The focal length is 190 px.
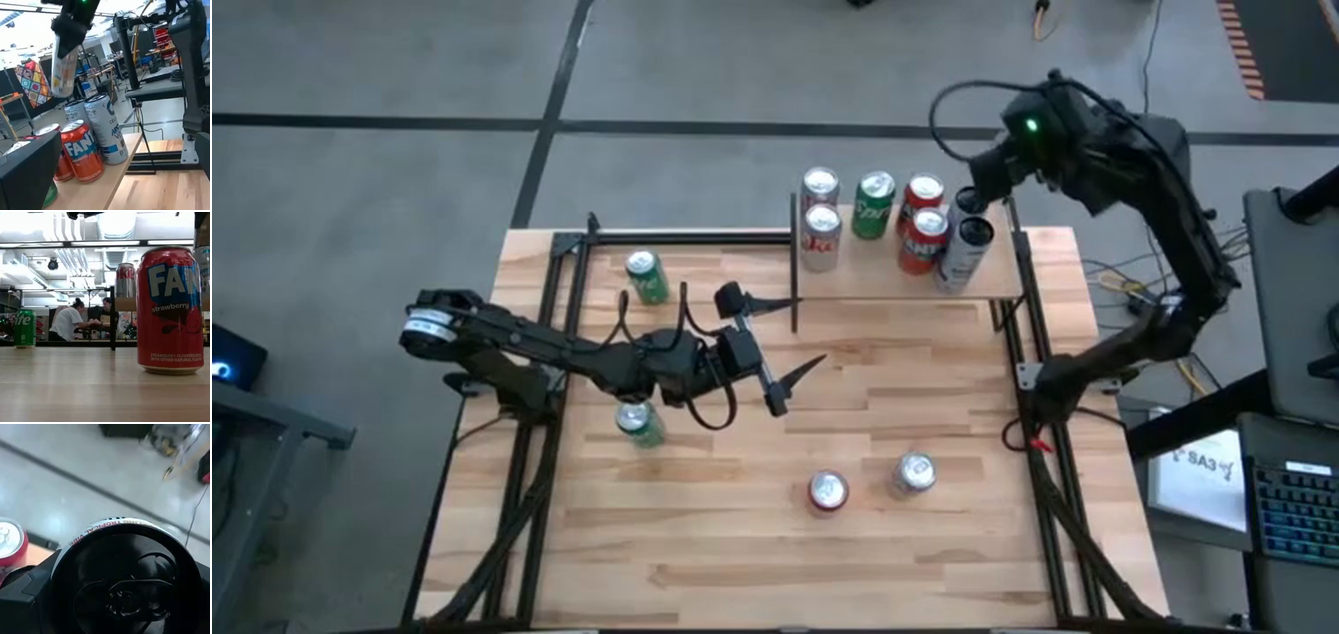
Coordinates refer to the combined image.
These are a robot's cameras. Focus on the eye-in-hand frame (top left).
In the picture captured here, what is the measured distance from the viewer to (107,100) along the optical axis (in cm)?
39.9

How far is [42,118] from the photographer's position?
5404mm

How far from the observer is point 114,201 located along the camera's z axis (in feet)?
1.701

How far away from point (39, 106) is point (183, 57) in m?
5.843

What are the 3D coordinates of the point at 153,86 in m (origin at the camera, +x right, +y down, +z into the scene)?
(0.259, -0.097, 0.993)

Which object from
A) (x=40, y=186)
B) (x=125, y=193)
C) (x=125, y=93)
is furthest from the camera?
(x=125, y=93)

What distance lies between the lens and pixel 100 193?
0.350m

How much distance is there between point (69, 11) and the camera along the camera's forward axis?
1.192 ft

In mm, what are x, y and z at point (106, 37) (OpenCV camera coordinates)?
(28, -1854, 5213)

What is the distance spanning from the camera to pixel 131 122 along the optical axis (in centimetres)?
322.3

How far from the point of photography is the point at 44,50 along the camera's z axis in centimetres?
559.8

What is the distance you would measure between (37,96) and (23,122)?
69.19 inches

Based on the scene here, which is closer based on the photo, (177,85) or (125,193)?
(125,193)

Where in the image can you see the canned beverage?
(63, 69)

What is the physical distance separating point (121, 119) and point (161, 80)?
8.002 feet

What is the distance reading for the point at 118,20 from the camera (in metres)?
0.976

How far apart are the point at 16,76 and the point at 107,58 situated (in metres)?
2.623

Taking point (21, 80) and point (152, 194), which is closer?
point (152, 194)
